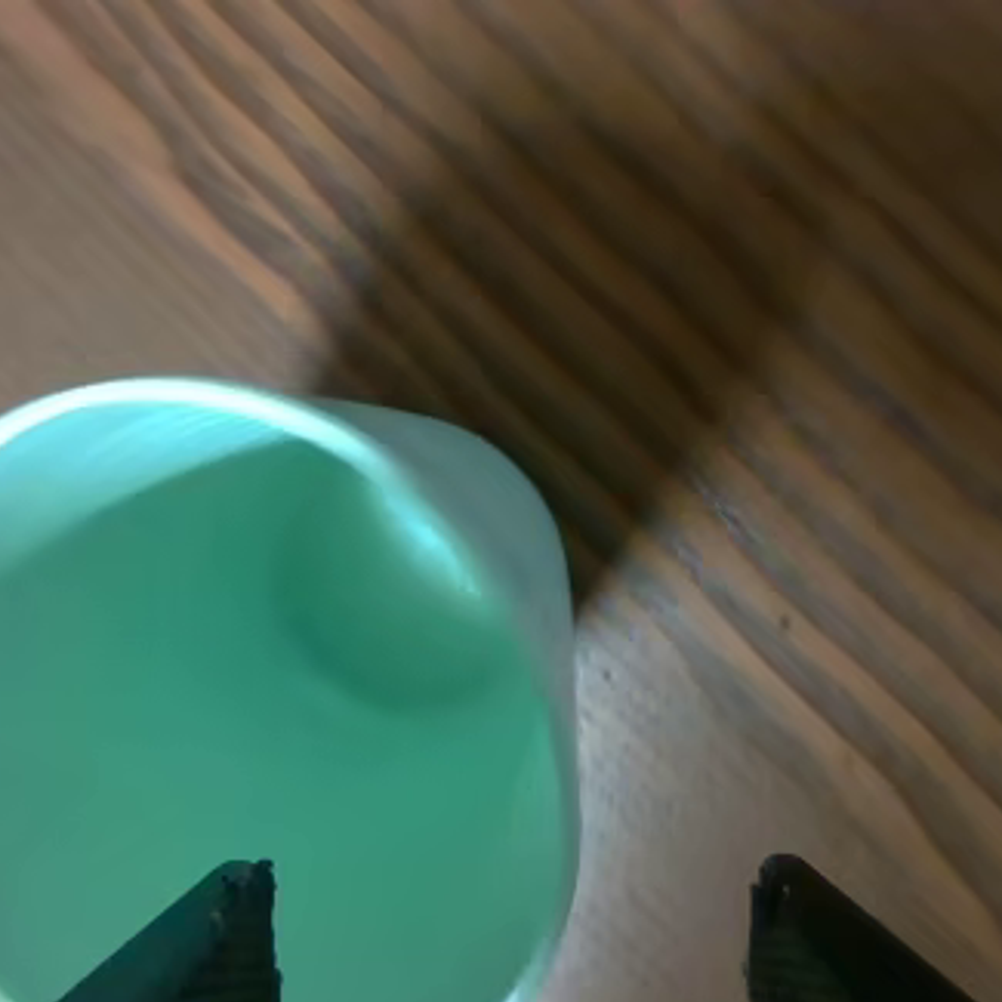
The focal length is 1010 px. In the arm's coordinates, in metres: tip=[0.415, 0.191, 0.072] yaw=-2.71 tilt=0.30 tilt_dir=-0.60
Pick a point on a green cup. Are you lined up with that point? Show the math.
Green cup: pixel (205, 645)
Going straight down, the gripper lands at: (558, 654)
Error right in the image ≈ -0.053 m
Error up in the image ≈ 0.008 m
Image right, in the arm's axes = (cos(yaw), sin(yaw)) = (cos(-2.71), sin(-2.71)) = (-0.908, -0.418)
Image up, in the arm's axes = (-sin(yaw), cos(yaw)) = (0.418, -0.908)
Move = error right × image right + error up × image up = -0.053 × (-0.908, -0.418) + 0.008 × (0.418, -0.908) = (0.051, 0.015) m
Target = tip + move = (0.415, 0.191) + (0.051, 0.015) = (0.466, 0.206) m
Length of the move = √(0.051² + 0.015²) = 0.053 m
Lined up (within 0.02 m)? 0.053 ≥ 0.02, so no
